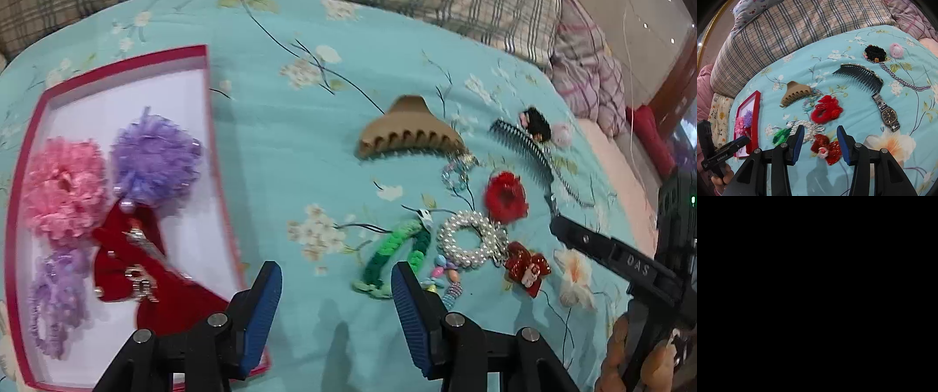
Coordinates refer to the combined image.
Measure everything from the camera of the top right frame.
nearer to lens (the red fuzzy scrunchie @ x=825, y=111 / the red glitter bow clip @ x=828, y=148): the red glitter bow clip
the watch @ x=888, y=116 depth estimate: 5 inches
